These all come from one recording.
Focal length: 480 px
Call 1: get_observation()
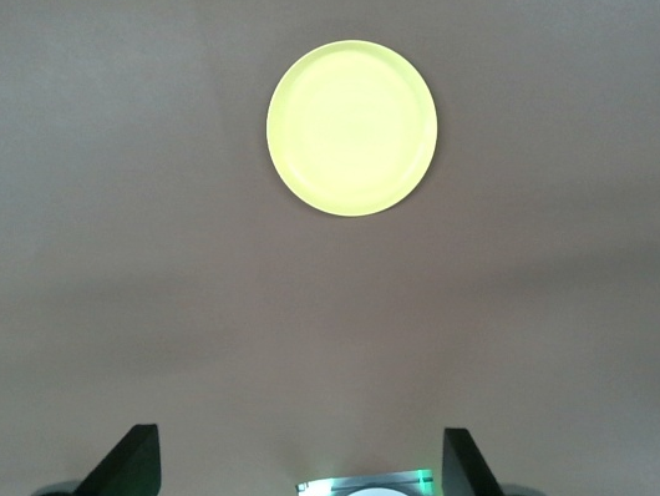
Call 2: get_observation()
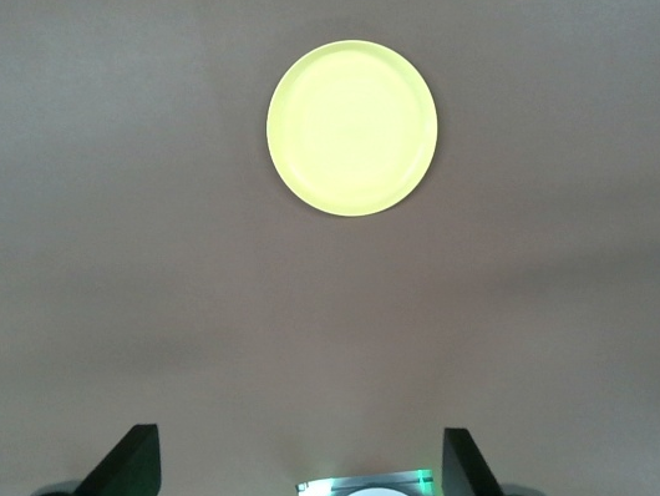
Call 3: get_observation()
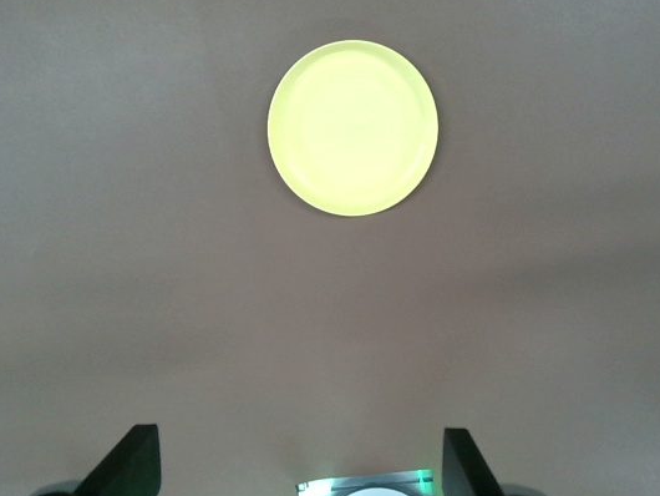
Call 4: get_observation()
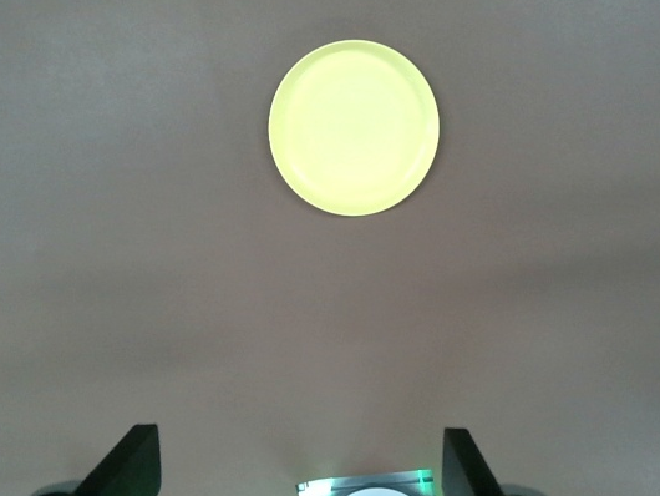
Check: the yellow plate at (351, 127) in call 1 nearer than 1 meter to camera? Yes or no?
Yes
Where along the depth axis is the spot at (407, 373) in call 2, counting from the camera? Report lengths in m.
0.624 meters
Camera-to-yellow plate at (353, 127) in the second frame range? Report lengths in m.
0.539 meters
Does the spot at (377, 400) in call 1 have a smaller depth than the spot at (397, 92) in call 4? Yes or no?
No
